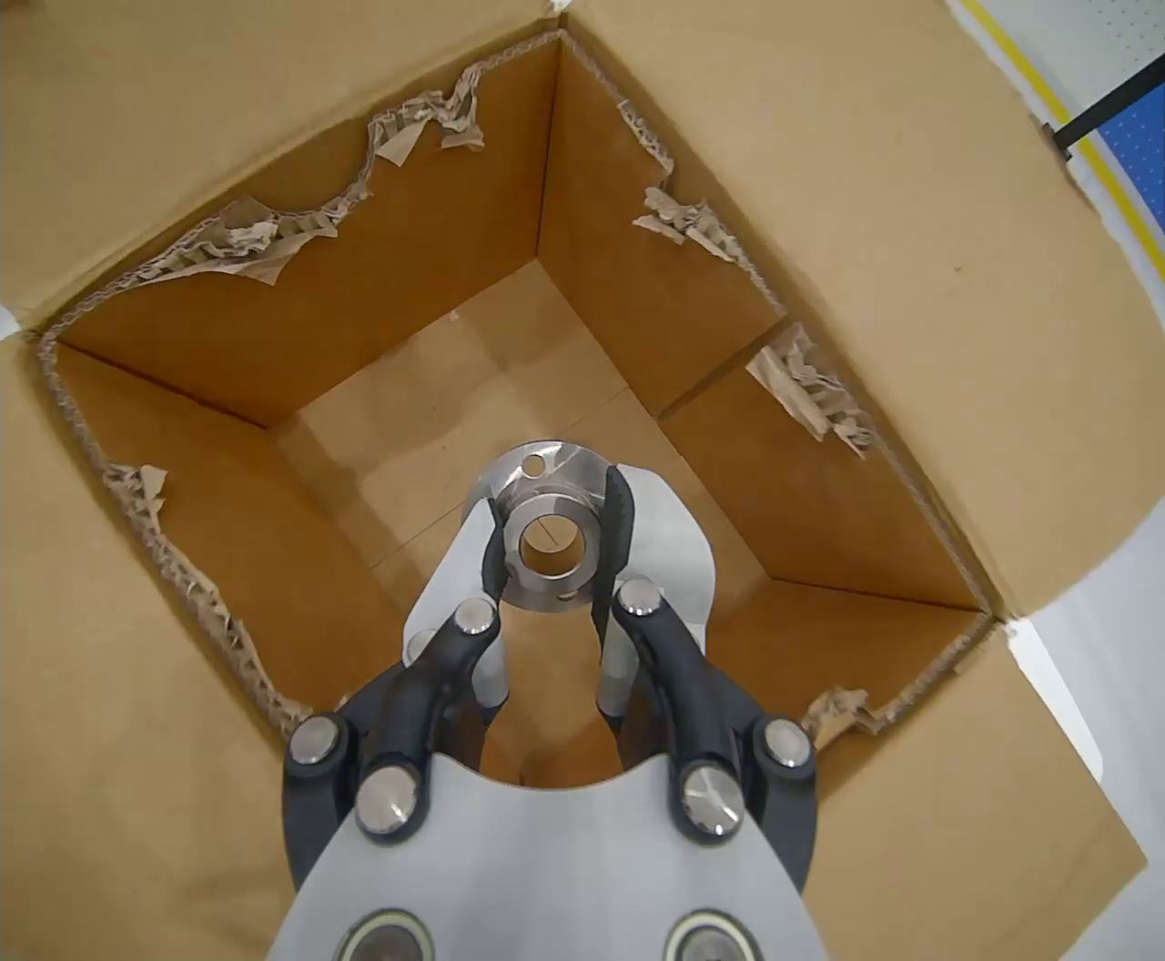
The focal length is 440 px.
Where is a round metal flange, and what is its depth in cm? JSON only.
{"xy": [543, 479], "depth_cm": 12.3}
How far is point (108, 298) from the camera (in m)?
0.141
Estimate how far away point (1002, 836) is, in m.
0.149
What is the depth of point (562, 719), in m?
0.293
